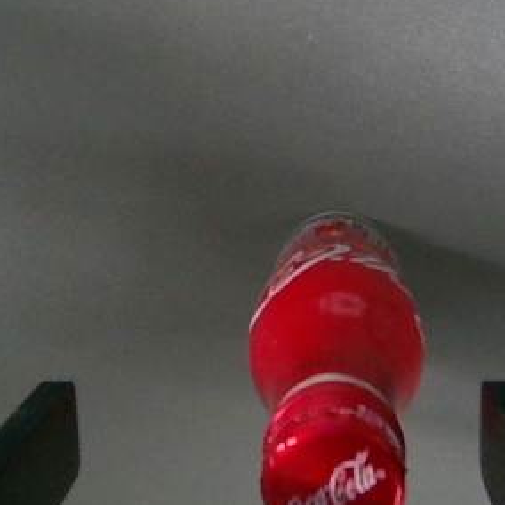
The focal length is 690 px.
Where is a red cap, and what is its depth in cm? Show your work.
Position in the image: (335, 443)
Endpoints: (264, 468), (404, 468)
Size in pixels = 404 - 264 = 140 px
Actual size: about 2.5 cm
Distance = focal length * actual size / size in pixels = 690 * 2.5 / 140 = 12.3 cm
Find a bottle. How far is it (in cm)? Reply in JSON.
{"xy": [335, 326], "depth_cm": 16.2}
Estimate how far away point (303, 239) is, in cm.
29.6
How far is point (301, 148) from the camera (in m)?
0.305
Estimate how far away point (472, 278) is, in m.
0.305
